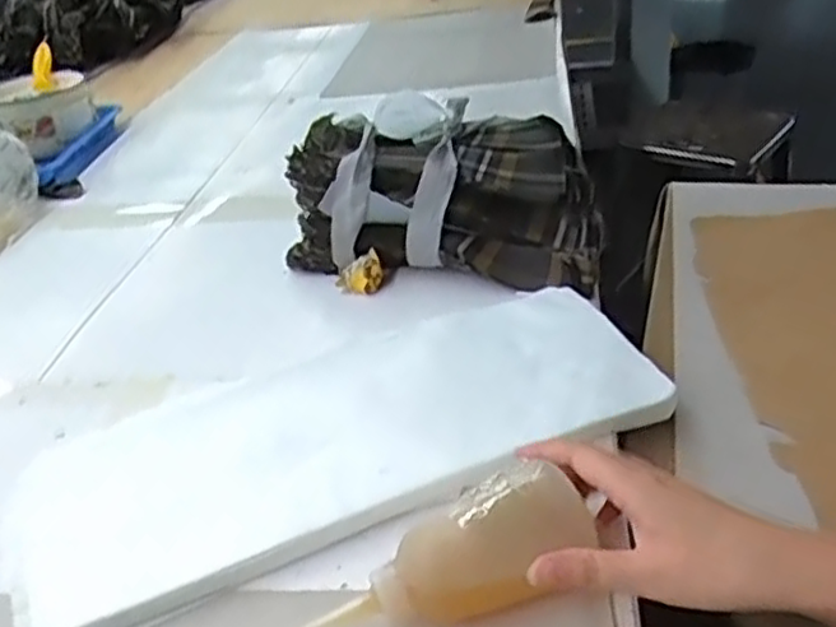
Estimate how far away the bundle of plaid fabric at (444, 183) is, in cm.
79.3
